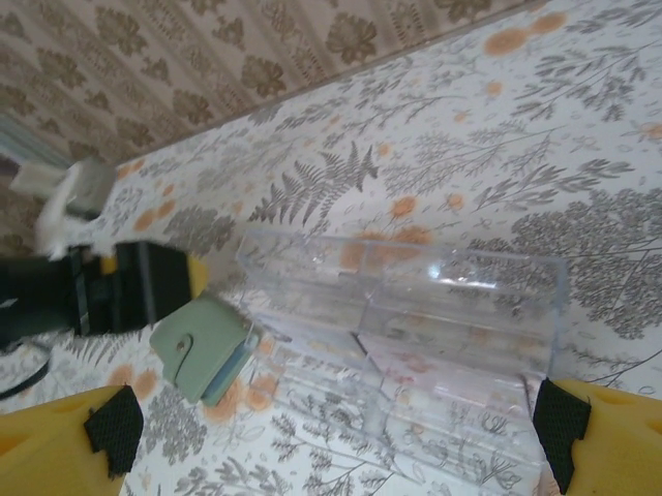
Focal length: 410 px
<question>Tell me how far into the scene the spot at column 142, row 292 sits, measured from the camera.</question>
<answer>11.0 inches</answer>
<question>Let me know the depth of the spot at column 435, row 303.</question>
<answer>11.6 inches</answer>
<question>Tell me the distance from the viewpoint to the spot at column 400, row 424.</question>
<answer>10.4 inches</answer>
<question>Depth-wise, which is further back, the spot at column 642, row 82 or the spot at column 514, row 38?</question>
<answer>the spot at column 514, row 38</answer>
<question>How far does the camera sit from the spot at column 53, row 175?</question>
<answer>11.8 inches</answer>
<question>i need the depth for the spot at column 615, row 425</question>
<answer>2.7 inches</answer>
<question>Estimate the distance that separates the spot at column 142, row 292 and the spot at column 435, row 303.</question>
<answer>8.2 inches</answer>
